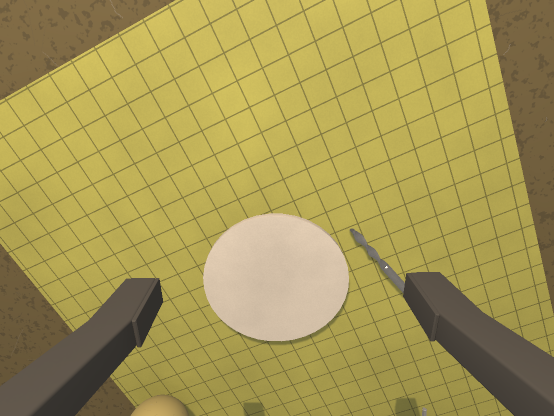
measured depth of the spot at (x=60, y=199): 7.4 inches
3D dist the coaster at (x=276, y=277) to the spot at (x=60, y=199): 5.2 inches
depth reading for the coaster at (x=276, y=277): 7.9 inches
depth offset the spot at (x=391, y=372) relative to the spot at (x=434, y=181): 1.9 inches
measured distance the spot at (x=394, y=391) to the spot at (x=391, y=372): 0.7 inches
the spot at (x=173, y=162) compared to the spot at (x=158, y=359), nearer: The spot at (x=173, y=162)
